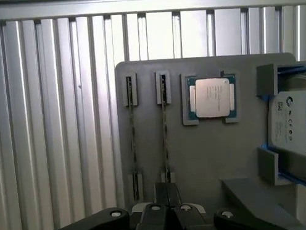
Compute the depth of the surface at <174, 91> in camera coordinates. Tell me briefly. -> Its depth is about 0.279 metres.
Compute the depth of the surface at <263, 62> in camera coordinates. Tell me briefly. -> Its depth is about 0.282 metres.
Compute the depth of the ram at <165, 128> in camera coordinates. Tell me briefly. -> Its depth is about 0.280 metres.
Compute the depth of the surface at <19, 113> in camera coordinates. Tell me briefly. -> Its depth is about 0.283 metres.
Compute the depth of the surface at <199, 130> in camera coordinates. Tell me briefly. -> Its depth is about 0.283 metres.
Compute the depth of the surface at <243, 34> in camera coordinates. Tell me briefly. -> Its depth is about 0.289 metres.
Need depth of the surface at <205, 158> from the camera. Tell me briefly. -> The depth is 0.286 metres.
Distance of the surface at <139, 20> from the lens? Tell me briefly. -> The camera is 0.285 metres from the surface at <139, 20>.
